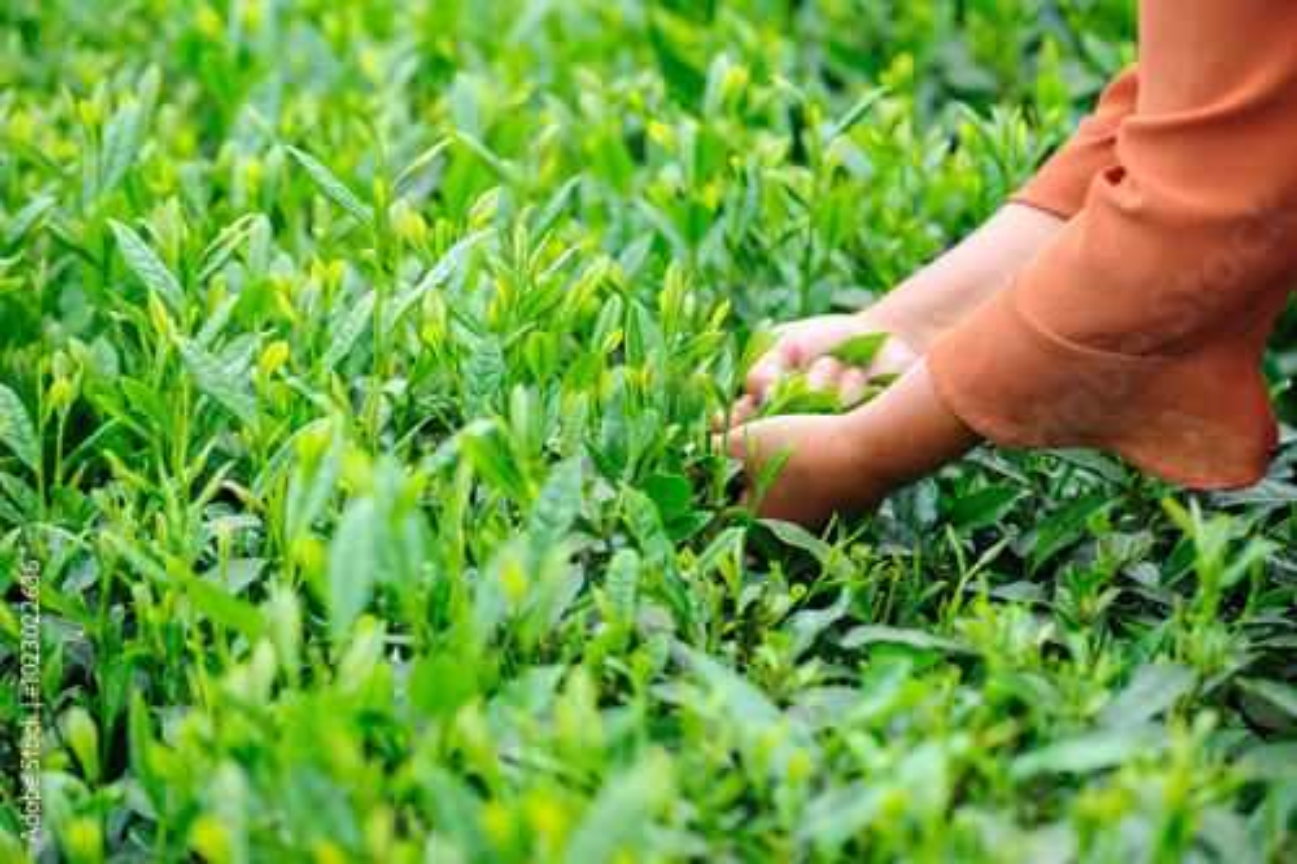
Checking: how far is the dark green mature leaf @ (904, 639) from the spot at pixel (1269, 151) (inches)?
13.4

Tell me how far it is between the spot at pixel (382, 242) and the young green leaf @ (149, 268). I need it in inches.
5.9

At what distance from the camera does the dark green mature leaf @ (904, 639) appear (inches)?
45.1

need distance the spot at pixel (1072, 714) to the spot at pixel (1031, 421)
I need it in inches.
8.2

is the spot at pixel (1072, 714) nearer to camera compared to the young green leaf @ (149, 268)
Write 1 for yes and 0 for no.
1

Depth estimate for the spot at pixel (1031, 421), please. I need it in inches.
48.5

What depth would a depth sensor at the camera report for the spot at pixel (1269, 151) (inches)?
45.1

